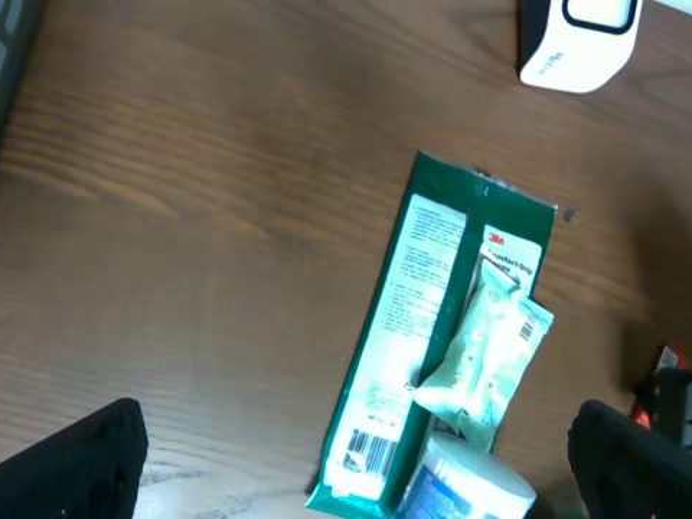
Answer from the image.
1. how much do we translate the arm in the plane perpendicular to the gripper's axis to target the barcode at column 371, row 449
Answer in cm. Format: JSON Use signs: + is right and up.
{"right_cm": 1.4, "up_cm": -21.6}
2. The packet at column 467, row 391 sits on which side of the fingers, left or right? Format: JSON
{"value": "right"}
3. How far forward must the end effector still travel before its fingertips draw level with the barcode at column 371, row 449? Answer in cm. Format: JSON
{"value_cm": 18.8}
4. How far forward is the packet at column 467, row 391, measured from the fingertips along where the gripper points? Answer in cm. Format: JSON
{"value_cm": 20.2}
